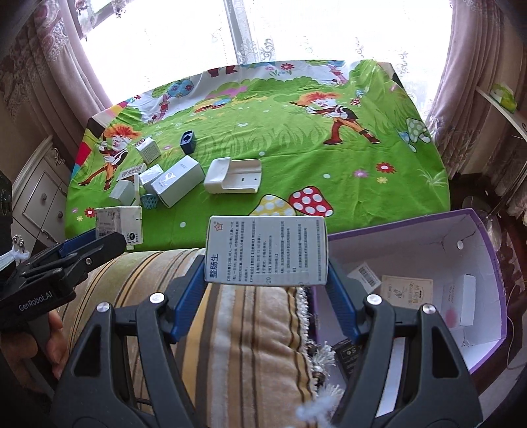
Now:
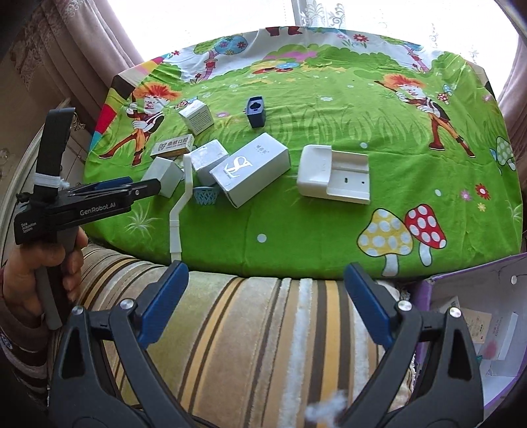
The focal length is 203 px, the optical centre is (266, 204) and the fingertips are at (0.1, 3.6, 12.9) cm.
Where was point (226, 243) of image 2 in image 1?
[161, 231]
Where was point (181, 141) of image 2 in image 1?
[137, 169]
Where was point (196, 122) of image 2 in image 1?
[147, 154]
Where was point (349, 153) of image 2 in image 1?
[246, 160]
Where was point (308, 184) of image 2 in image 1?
[209, 184]
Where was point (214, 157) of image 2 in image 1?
[155, 175]
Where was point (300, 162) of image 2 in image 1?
[208, 171]
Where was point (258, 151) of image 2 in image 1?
[180, 168]
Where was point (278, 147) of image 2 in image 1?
[193, 163]
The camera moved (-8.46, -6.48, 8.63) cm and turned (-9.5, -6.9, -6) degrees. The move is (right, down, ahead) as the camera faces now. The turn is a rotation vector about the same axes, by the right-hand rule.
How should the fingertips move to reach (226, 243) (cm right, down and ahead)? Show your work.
In image 1: (161, 231)
Lens distortion: significant, but it mostly cancels in the depth
With the camera's turn undone = (161, 231) rotated by (9.5, 6.9, 6) degrees = (190, 187)
Shift in y = 187 - 243 = -56 px
Pixels from centre = 187 - 204 = -17 px
Depth = (focal length · move down - pixels from centre · move ahead) / shift = (203 · (-6.48) - (-17) · 8.63) / (-56) = (-1315.44 - (-146.71)) / (-56) = -1168.73 / (-56) = 20.9 cm
Right of the camera ≈ -4.3 cm
Down from the camera ≈ 4.1 cm
Offset = (right, down, depth) - fingertips = (-4.3, 4.1, 20.9) - (0.1, 3.6, 12.9) = (-4.4, 0.5, 8.0) cm
Between the fingers? no
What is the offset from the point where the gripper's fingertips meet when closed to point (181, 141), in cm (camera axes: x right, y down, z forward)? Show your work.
In image 1: (137, 169)
Lens distortion: too large to triangulate
Depth ≈ 29.3 cm
Right of the camera ≈ -13.6 cm
Down from the camera ≈ -10.0 cm
Offset = (right, down, depth) - fingertips = (-13.6, -10.0, 29.3) - (0.1, 3.6, 12.9) = (-13.7, -13.6, 16.4) cm
Between the fingers? no
